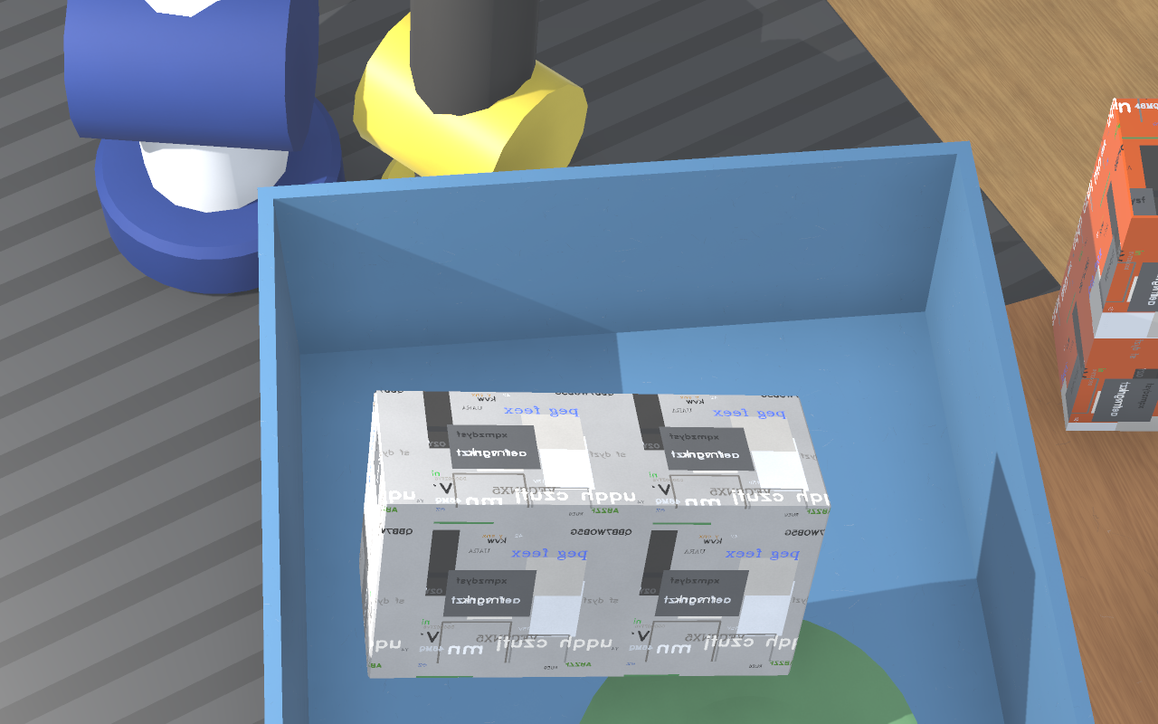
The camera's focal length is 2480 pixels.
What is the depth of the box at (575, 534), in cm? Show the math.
Actual size ≈ 17.6 cm
Endpoints: (362, 534), (823, 534)
Apparent size = 823 - 362 = 461 px
Depth = focal length * actual size / apparent size = 2480 * 17.6 / 461 = 94.7 cm
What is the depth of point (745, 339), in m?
1.134
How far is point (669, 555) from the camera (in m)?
0.928
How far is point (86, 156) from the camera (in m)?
1.196
